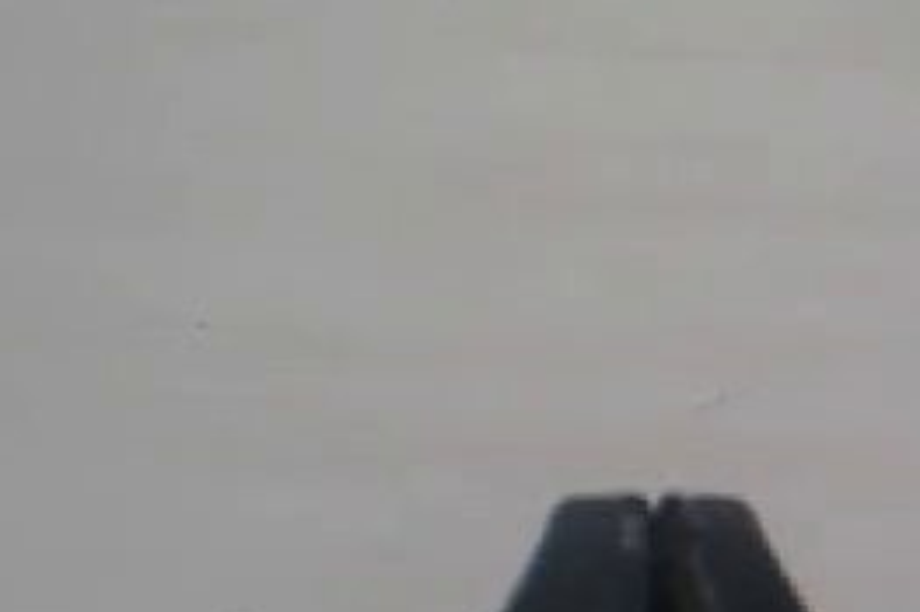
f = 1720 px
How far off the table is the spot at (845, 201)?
Its height is 0 millimetres.
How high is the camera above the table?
The camera is at 269 millimetres.
